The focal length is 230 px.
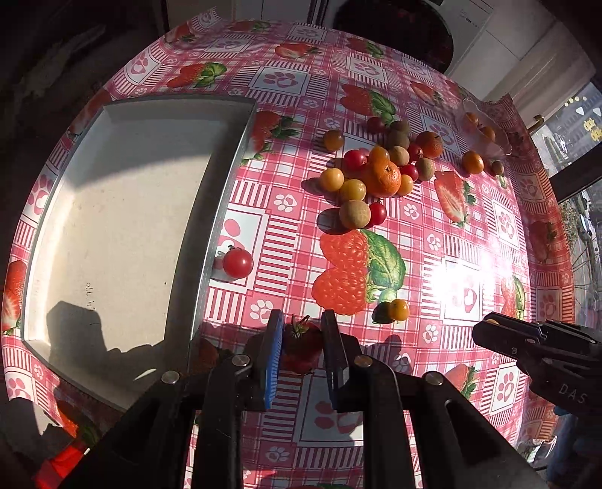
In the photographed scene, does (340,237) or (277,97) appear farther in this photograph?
(277,97)

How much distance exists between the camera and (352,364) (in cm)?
8.0

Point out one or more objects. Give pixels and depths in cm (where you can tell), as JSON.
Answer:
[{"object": "red tomato", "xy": [301, 344]}, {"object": "small yellow fruit", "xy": [398, 310], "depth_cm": 18.1}]

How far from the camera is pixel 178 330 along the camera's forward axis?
158 mm

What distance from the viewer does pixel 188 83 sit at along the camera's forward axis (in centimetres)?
23.5

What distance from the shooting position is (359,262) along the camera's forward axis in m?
0.202

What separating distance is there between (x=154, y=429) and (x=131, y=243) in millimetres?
178

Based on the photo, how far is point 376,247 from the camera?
209 mm

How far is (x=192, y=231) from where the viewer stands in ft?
0.595

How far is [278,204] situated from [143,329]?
0.528 ft

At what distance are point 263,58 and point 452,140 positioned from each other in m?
0.338

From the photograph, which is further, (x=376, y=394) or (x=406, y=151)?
(x=406, y=151)

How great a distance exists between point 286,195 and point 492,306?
0.282 meters

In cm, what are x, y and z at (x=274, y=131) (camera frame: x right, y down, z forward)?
(-3.1, -13.8, 22.8)

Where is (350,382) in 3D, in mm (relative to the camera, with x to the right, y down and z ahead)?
(18, 46, 74)

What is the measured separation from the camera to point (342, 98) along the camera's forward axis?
0.263 m

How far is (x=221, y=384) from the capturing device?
0.066 meters

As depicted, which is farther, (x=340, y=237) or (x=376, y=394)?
(x=340, y=237)
